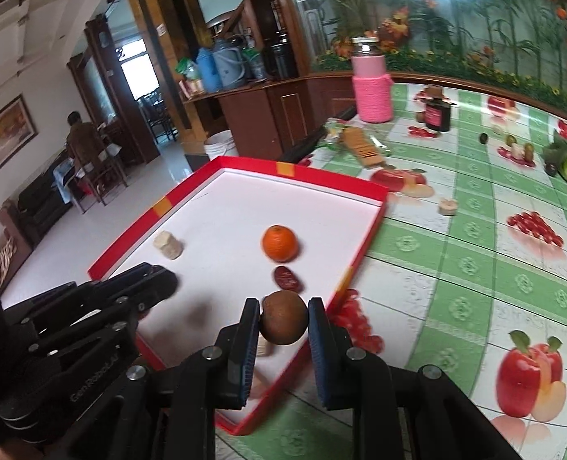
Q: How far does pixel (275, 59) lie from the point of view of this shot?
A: 123.2 cm or so.
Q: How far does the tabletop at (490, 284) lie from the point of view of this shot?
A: 16.5 cm or so.
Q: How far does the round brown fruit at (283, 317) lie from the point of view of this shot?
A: 11.4 cm or so.
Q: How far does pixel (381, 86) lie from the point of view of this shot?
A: 40.6 cm or so.
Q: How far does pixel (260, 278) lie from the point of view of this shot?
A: 22.3 cm or so.
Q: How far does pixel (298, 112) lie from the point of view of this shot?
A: 142.1 cm or so.
